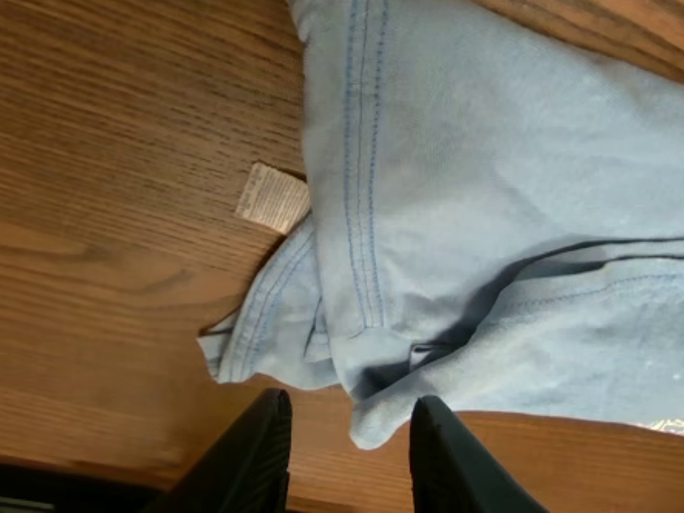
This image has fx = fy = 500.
Could you estimate how far the blue cloth at (563,256) is from the fingertips of the gripper? Measure in cm.
=> 13.4 centimetres
I'm aiming for the tan label at (276,204): left or right from here?
=> left
How far does the arm still need to advance before the fingertips are even with the tan label at (276,204)? Measure in cm.
=> 11.1 centimetres
